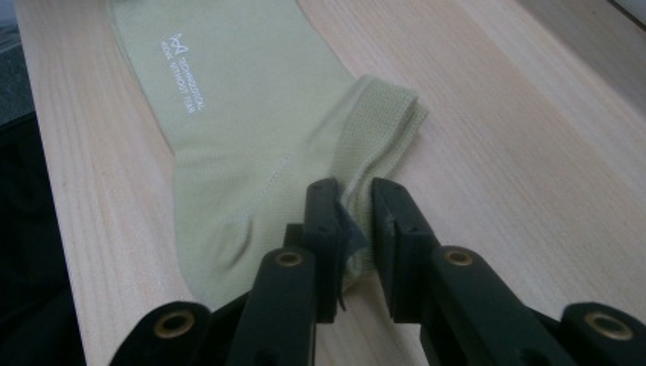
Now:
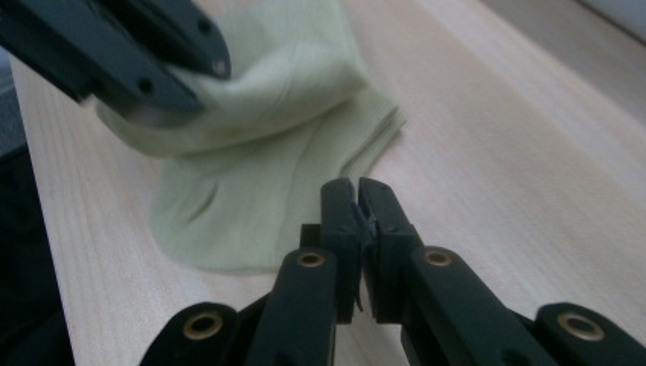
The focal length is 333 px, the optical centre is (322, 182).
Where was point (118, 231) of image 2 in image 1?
[134, 232]
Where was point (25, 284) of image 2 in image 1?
[30, 267]
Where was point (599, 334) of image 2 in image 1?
on the gripper
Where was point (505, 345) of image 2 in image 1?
on the gripper
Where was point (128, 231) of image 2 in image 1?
[146, 233]
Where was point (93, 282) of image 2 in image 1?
[108, 286]
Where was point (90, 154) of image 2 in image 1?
[106, 146]
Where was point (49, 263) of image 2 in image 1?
[55, 246]
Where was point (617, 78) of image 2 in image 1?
out of view
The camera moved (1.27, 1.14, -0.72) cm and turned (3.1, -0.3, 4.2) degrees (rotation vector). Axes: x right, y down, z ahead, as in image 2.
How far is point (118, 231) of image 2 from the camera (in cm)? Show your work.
Same point in image 1: (134, 232)
Lens distortion: small
With the camera's turn undone = (134, 232) rotated by (-3.1, 0.3, -4.2) degrees = (139, 264)
Shift in y = 264 - 231 = 33 px
Pixels from centre = 264 - 182 = 82 px
Depth = (focal length * move down - pixels from centre * move ahead) / shift = (333 * 1.14 - 82 * (-0.72)) / 33 = (379.62 - (-59.04)) / 33 = 438.66 / 33 = 13.3 cm
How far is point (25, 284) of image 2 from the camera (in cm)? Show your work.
Same point in image 1: (30, 267)
Lens distortion: small
With the camera's turn undone = (30, 267) rotated by (-3.1, 0.3, -4.2) degrees = (36, 308)
Shift in y = 308 - 284 = 24 px
Pixels from centre = 308 - 182 = 126 px
Depth = (focal length * move down - pixels from centre * move ahead) / shift = (333 * 1.14 - 126 * (-0.72)) / 24 = (379.62 - (-90.72)) / 24 = 470.34 / 24 = 19.6 cm
